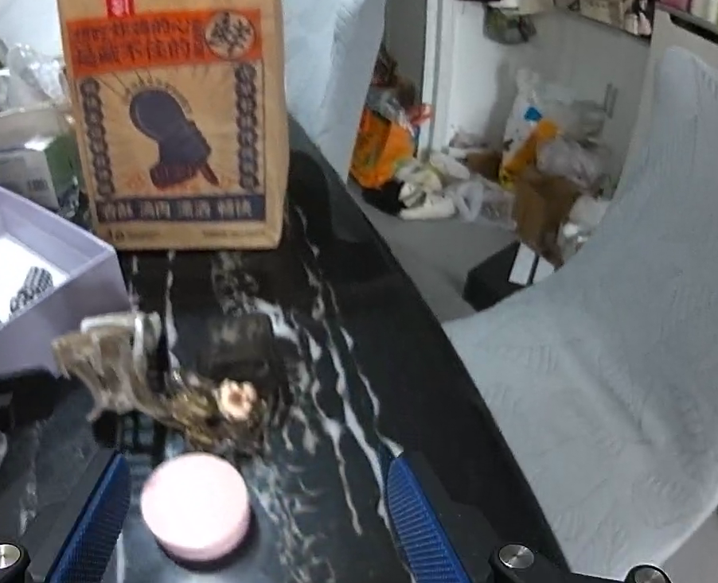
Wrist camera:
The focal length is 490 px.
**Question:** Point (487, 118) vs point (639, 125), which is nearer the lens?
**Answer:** point (639, 125)

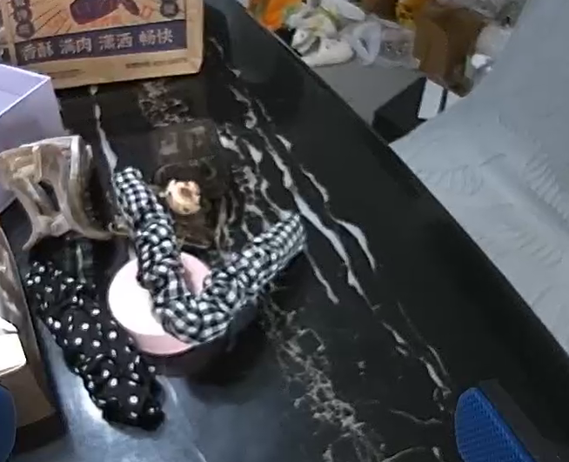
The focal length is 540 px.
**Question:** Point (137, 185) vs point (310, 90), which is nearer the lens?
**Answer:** point (137, 185)

